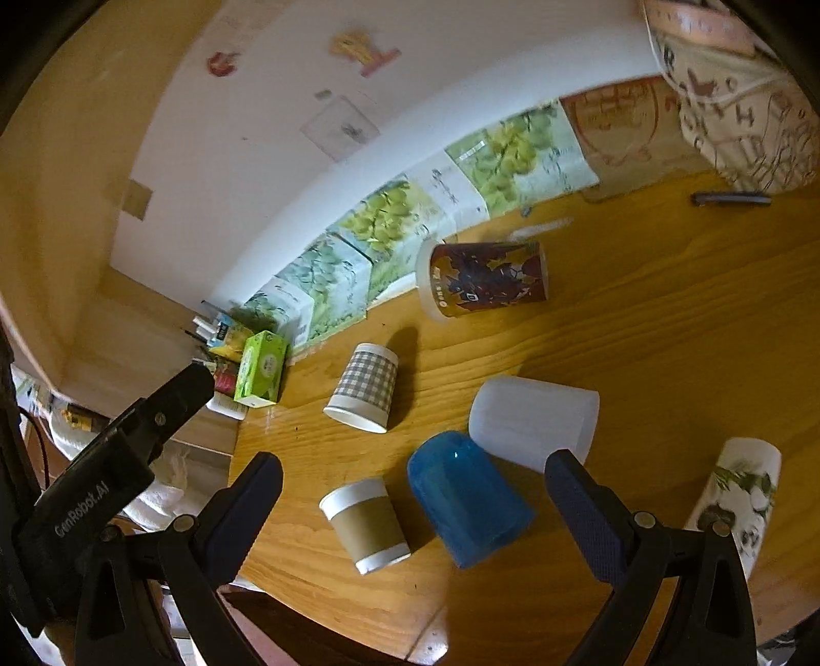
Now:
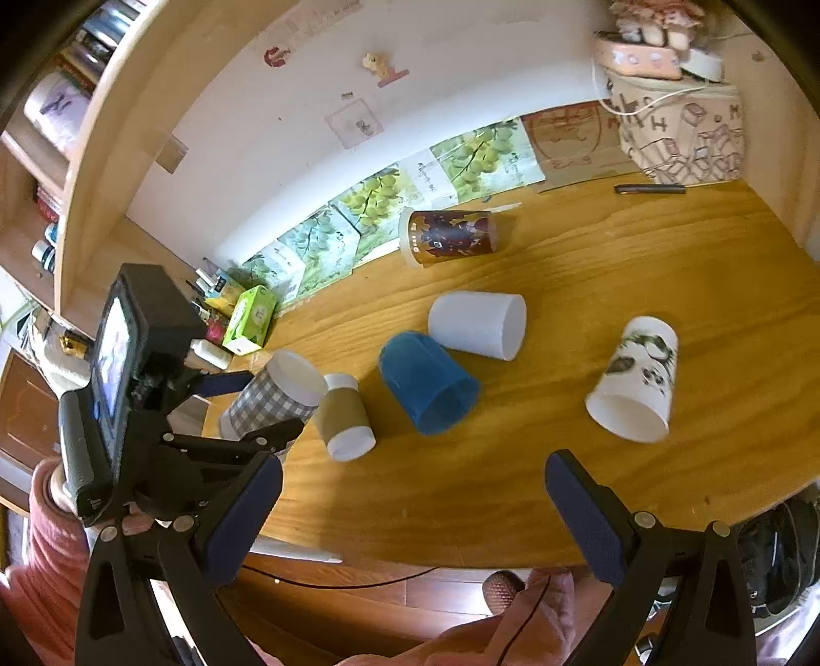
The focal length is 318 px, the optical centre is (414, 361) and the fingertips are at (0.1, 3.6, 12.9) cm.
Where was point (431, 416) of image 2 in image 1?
[478, 557]
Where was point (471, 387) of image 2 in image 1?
[527, 518]
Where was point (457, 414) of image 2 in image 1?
[508, 539]
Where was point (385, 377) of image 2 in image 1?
[417, 495]
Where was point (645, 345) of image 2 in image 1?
[750, 491]
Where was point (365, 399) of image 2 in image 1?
[395, 498]
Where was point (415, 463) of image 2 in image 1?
[457, 581]
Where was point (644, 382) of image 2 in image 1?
[739, 552]
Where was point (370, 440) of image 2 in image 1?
[404, 553]
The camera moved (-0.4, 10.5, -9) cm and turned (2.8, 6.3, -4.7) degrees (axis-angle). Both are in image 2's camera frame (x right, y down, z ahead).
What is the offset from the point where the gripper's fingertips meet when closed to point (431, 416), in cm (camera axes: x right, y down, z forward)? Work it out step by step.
In image 1: (478, 557)
Lens distortion: too large to triangulate
Depth by eye ~ 28.6 cm
Right of the camera ~ 1.6 cm
Down from the camera ~ 5.1 cm
Offset = (right, down, depth) - fingertips = (1.6, 5.1, 28.6) - (0.1, 3.6, 12.9) = (1.5, 1.5, 15.7) cm
Between the fingers? no
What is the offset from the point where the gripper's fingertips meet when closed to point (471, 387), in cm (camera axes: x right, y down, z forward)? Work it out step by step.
In image 1: (527, 518)
Lens distortion: too large to triangulate
Depth by eye ~ 29.1 cm
Right of the camera = (x - centre x) * depth / focal length = (471 - 414) * 29.1 / 318 = 5.2 cm
Down from the camera = (y - centre y) * depth / focal length = (387 - 361) * 29.1 / 318 = 2.4 cm
Offset = (right, down, depth) - fingertips = (5.2, 2.4, 29.1) - (0.1, 3.6, 12.9) = (5.1, -1.2, 16.2) cm
Between the fingers? no
